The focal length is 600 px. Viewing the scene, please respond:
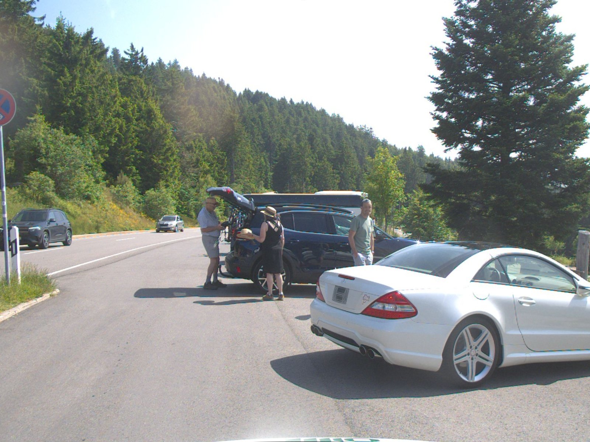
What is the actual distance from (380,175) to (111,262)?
44.4ft

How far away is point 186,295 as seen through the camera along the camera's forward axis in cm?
1096

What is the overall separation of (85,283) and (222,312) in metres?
4.54

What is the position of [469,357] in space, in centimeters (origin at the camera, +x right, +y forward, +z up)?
(161, 549, -120)

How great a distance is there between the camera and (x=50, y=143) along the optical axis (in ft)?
163

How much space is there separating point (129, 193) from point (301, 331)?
2382 inches

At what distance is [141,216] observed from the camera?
69.7 metres

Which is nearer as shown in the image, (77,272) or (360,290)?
(360,290)

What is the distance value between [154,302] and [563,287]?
6479mm

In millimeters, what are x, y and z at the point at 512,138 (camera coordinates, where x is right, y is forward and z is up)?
(7118, 19363, 2577)

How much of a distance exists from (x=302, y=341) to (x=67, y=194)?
49.9m

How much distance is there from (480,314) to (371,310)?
3.78ft

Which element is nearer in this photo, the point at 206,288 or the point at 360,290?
the point at 360,290

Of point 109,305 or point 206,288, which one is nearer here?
point 109,305

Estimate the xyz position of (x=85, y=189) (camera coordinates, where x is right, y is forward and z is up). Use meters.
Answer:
(-18.86, 53.69, 2.71)

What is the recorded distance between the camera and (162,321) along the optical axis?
8.47 m

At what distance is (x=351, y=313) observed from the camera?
5.79 meters

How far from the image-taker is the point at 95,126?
59.8 metres

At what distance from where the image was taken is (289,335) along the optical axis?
25.1ft

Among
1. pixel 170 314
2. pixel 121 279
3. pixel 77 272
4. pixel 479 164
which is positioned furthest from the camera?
pixel 479 164

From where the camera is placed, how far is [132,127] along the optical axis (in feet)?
251

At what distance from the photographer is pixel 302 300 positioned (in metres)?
10.6

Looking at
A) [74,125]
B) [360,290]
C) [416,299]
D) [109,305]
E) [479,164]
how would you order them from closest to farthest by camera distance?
1. [416,299]
2. [360,290]
3. [109,305]
4. [479,164]
5. [74,125]
